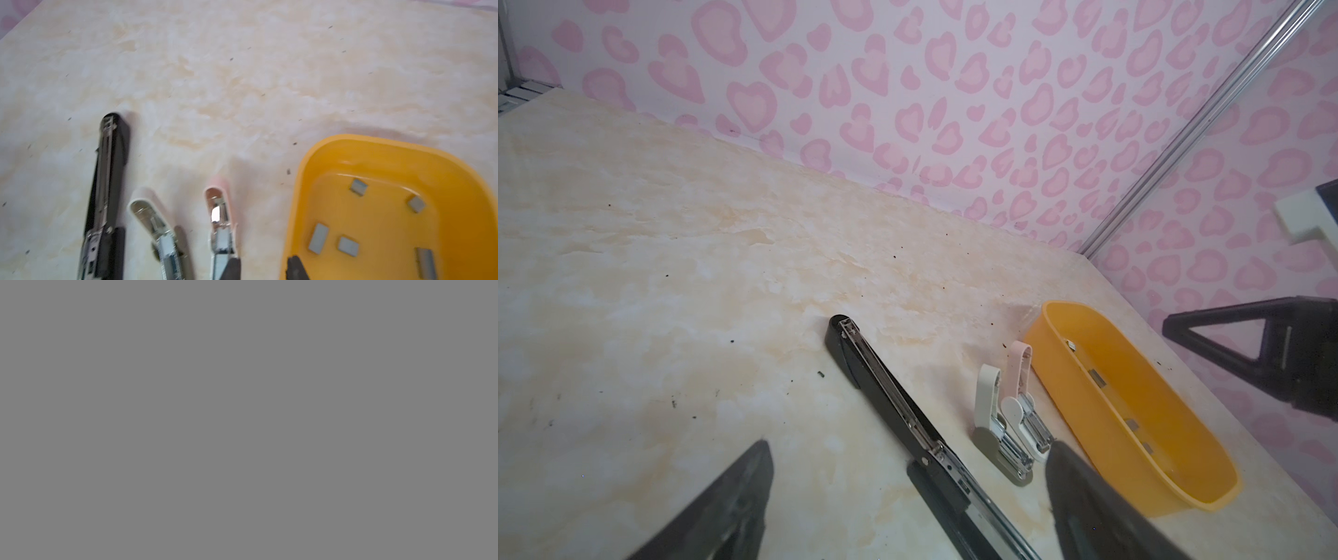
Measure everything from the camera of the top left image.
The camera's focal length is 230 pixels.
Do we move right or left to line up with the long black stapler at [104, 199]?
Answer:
left
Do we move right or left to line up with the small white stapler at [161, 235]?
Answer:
left
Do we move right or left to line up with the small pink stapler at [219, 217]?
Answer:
left
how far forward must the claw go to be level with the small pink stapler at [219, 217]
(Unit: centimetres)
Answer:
10.8 cm
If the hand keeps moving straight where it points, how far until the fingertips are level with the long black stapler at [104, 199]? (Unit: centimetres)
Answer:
13.9 cm
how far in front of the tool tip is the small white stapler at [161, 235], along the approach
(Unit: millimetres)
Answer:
103 mm
